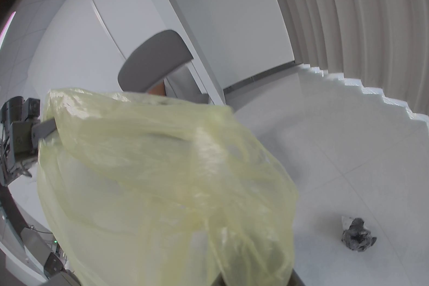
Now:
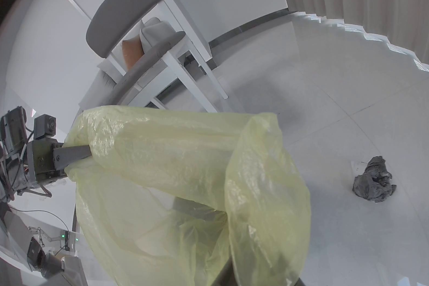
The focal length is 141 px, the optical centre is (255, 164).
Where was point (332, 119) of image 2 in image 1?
[328, 178]
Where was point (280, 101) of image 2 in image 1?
[285, 159]
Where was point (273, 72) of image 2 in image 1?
[280, 129]
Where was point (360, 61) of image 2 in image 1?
[356, 118]
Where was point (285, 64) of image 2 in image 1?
[291, 121]
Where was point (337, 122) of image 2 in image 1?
[332, 180]
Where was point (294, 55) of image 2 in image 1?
[299, 113]
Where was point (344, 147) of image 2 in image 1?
[336, 203]
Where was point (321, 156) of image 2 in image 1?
[317, 211]
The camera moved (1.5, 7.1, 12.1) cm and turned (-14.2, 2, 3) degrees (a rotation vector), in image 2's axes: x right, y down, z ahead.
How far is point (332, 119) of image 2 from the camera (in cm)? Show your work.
Same point in image 1: (328, 178)
Lens distortion: too large to triangulate
Depth ≈ 48.8 cm
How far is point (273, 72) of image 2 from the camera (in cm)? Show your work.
Same point in image 1: (280, 129)
Lens distortion: too large to triangulate
Depth ≈ 73.9 cm
